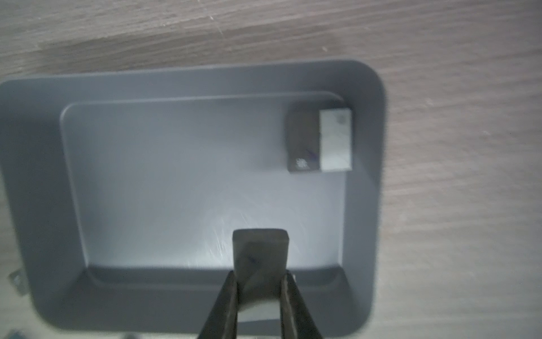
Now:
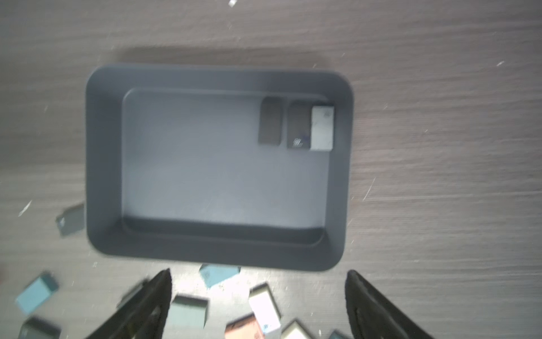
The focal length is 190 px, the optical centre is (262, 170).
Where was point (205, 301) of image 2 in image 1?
out of view
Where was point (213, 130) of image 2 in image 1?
[190, 152]
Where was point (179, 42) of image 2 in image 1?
[128, 29]
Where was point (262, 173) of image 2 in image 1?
[259, 205]
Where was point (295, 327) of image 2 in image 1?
out of view
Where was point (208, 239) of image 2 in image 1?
[197, 288]
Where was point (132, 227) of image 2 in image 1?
[102, 279]
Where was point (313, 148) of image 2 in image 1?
[324, 169]
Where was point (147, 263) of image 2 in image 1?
hidden
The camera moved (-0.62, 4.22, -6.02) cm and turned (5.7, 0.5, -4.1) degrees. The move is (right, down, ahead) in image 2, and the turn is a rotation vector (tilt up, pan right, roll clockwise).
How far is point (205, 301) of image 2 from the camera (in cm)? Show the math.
Same point in image 1: out of view, so can't triangulate
Depth by eye ≈ 24.3 cm
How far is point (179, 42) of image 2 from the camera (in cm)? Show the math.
Same point in image 1: (128, 29)
Lens distortion: small, but non-square pixels can throw off triangulation
Depth by eye ≈ 22.8 cm
